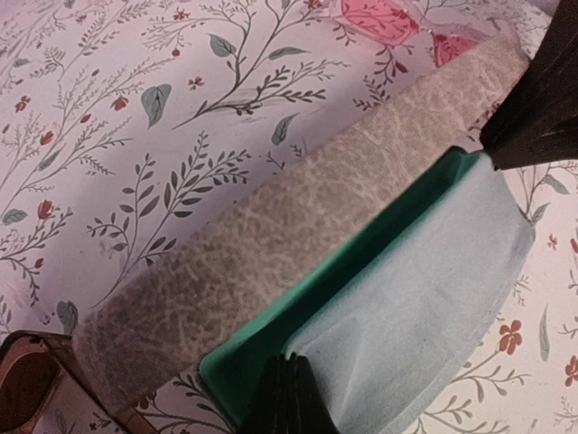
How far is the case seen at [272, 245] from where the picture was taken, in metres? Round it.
0.05 metres or so.
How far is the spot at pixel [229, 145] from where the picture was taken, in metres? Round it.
0.15 metres or so.
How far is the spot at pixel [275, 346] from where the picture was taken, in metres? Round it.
0.11 metres or so.
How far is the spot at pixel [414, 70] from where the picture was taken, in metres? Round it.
0.18 metres or so.
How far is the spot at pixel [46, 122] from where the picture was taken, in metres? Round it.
0.16 metres or so.
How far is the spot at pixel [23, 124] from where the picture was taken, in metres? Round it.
0.16 metres or so.
